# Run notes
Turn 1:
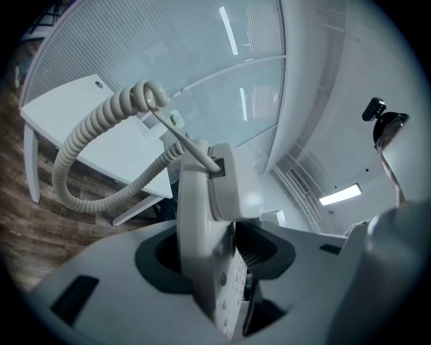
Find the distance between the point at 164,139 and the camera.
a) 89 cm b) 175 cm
a) 89 cm
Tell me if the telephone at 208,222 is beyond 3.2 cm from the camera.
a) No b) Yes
b) Yes
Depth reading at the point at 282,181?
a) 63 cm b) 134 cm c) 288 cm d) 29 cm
c) 288 cm
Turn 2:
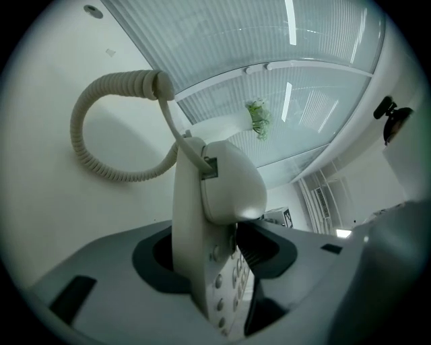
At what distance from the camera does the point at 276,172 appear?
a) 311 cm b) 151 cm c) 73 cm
b) 151 cm
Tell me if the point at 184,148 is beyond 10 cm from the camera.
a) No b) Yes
a) No
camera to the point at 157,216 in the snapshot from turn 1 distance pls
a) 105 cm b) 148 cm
a) 105 cm
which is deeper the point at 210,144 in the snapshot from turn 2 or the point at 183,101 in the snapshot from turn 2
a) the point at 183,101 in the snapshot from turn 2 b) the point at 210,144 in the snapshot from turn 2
a) the point at 183,101 in the snapshot from turn 2
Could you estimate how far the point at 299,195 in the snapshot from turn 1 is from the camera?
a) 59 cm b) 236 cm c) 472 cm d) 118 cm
b) 236 cm
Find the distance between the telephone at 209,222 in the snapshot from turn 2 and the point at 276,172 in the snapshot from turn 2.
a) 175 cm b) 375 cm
a) 175 cm
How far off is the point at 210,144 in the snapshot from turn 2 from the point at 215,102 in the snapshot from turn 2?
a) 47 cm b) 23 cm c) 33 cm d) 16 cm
a) 47 cm
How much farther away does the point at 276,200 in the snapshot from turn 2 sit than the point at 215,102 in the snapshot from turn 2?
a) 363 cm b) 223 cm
b) 223 cm
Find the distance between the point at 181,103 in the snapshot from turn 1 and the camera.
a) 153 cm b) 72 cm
b) 72 cm
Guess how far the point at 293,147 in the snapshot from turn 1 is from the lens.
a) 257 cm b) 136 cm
a) 257 cm
